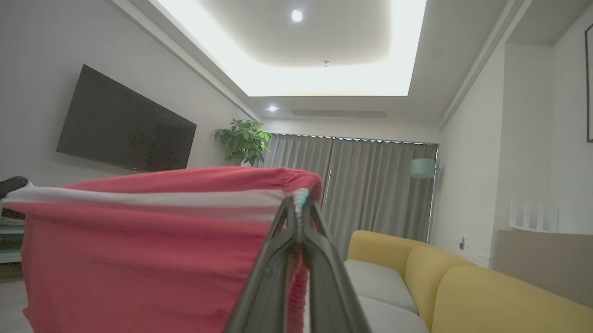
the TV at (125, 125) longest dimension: 3.9 ft
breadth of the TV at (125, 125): 2.4 ft
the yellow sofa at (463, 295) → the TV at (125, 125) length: 8.9 ft
